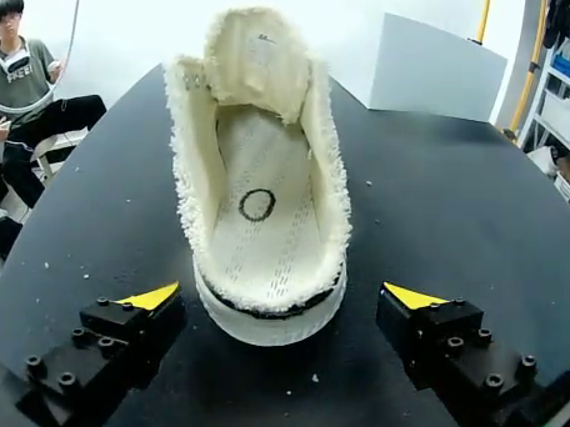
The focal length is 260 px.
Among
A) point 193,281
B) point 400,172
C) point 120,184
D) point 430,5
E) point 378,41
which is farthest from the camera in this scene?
point 430,5

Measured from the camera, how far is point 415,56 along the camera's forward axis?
27.9cm

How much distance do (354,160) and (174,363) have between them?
0.709 feet

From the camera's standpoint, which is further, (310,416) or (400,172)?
(400,172)

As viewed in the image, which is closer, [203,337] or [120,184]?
[203,337]

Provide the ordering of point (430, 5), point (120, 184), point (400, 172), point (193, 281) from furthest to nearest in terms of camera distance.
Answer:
point (430, 5) → point (400, 172) → point (120, 184) → point (193, 281)

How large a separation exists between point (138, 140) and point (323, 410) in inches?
11.43

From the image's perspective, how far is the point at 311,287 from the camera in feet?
0.295

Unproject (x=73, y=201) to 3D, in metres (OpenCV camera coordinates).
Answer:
(-0.187, -0.007, 0.177)

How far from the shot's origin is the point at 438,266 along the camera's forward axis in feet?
0.504

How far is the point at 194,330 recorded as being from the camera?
0.120 m

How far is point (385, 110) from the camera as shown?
0.336m

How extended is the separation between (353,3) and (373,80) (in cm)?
128.7

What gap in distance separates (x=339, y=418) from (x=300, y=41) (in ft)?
0.645

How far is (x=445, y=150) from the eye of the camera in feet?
0.885

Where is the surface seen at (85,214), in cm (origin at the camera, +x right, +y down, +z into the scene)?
(-16.1, 0.3, 16.8)

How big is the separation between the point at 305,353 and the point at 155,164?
199 mm

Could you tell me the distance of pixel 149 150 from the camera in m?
0.235

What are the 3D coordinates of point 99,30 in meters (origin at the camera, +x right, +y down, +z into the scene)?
(-1.055, -1.009, 0.922)

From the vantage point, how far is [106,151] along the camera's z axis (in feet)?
0.762

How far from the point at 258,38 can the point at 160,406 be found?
0.710 feet

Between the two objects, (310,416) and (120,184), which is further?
(120,184)

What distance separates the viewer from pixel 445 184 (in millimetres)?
220
